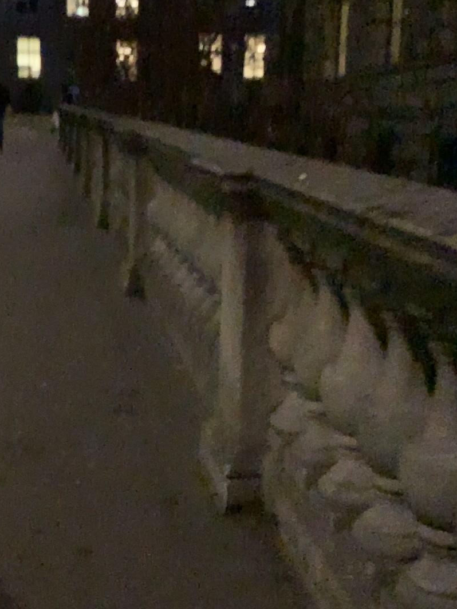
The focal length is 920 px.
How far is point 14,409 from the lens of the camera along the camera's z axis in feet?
12.1

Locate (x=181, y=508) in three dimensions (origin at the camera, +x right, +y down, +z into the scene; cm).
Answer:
(-15, 63, 287)

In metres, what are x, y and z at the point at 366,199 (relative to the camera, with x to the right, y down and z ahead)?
(0.28, -0.21, 1.90)

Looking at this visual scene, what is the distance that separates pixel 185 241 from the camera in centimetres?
480

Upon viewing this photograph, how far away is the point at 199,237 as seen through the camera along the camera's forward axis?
4684 millimetres

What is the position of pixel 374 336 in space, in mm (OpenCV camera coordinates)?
(348, 76, 2236)

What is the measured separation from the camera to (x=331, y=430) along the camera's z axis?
2.50 m

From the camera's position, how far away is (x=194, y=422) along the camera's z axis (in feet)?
11.9

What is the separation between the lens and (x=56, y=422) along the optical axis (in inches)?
141

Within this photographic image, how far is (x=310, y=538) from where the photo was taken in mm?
2394

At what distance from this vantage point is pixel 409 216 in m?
1.66

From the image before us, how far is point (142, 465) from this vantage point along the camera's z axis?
10.5 feet
